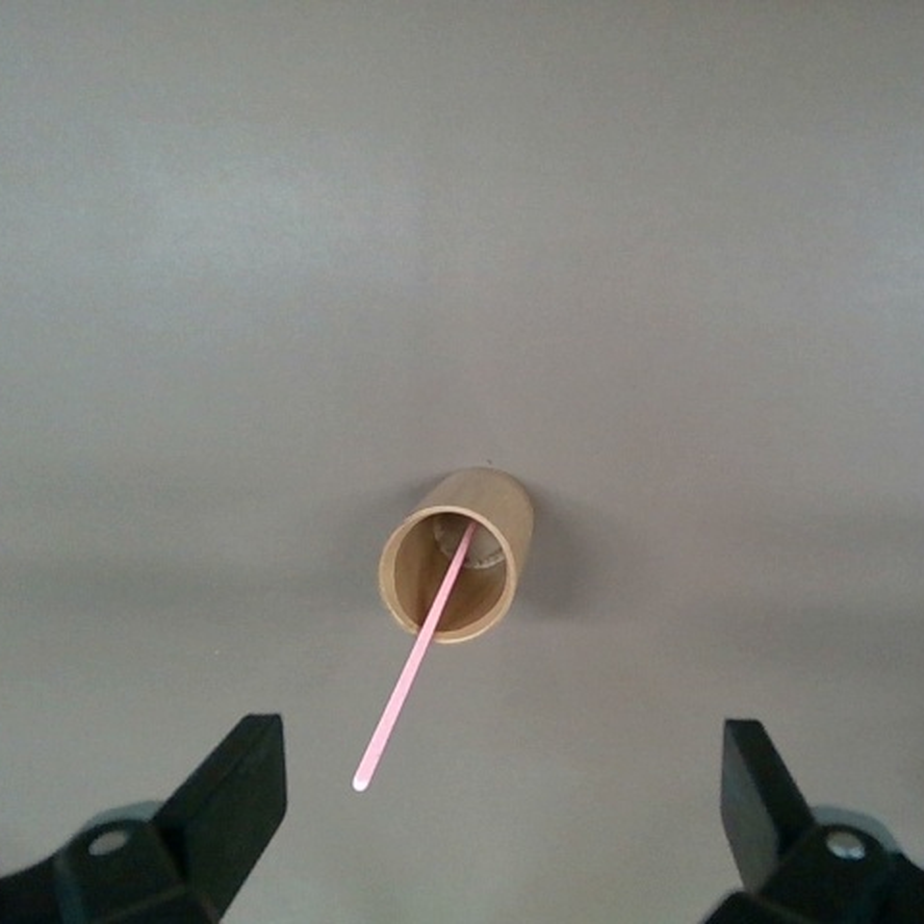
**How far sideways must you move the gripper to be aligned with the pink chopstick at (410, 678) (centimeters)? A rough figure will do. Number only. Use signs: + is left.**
+7

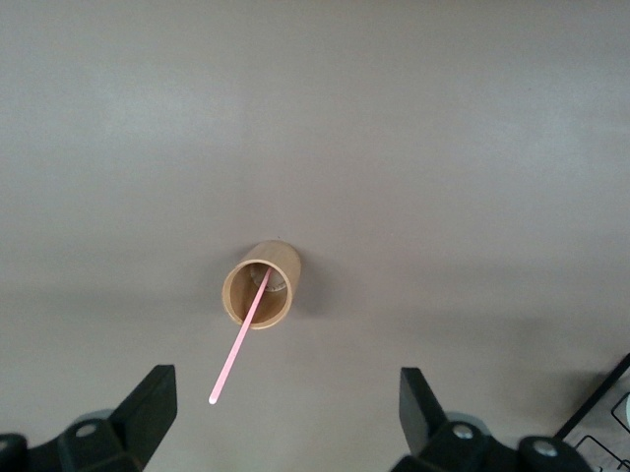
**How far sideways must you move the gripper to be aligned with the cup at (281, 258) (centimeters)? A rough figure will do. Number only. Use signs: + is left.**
+3

